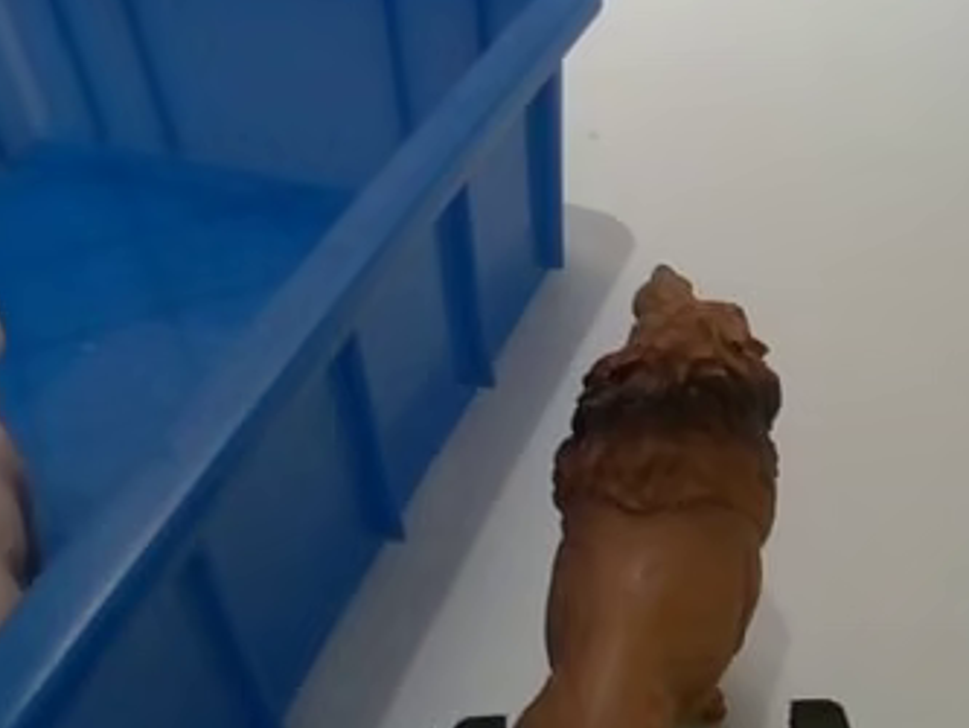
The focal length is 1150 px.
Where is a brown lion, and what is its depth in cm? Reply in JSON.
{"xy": [664, 479], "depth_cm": 16.1}
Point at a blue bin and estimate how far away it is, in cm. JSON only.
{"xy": [231, 149], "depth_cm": 30.9}
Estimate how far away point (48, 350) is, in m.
0.267
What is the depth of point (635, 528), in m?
0.160
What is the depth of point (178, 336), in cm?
27.0
